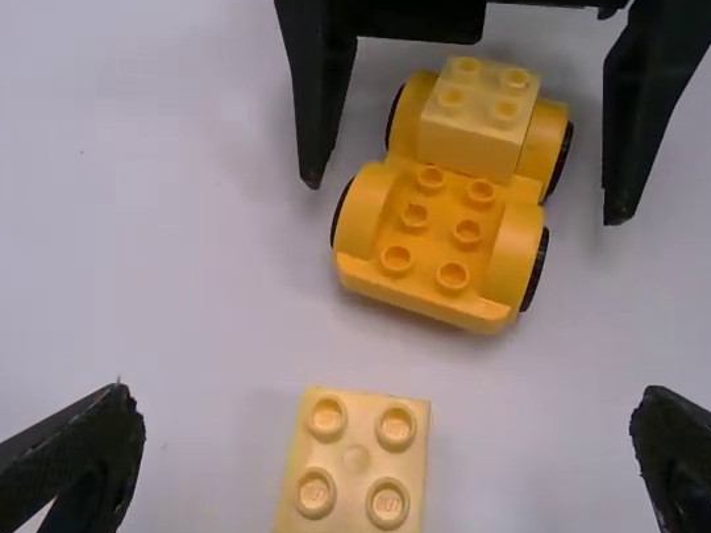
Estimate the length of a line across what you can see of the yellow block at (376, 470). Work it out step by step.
Real size: about 3.1 cm
Endpoints: (289, 463), (424, 474)
Size in pixels = sqrt((424 - 289)^2 + (474 - 463)^2) = 135 px
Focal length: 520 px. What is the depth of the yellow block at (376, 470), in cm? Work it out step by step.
Depth = focal length * real size / size in pixels = 520 * 3.1 / 135 = 11.9 cm
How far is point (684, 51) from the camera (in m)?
0.141
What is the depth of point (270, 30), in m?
0.246
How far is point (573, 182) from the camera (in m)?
0.191
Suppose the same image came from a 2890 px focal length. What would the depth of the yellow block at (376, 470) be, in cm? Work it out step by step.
Depth = focal length * real size / size in pixels = 2890 * 3.1 / 135 = 66.4 cm
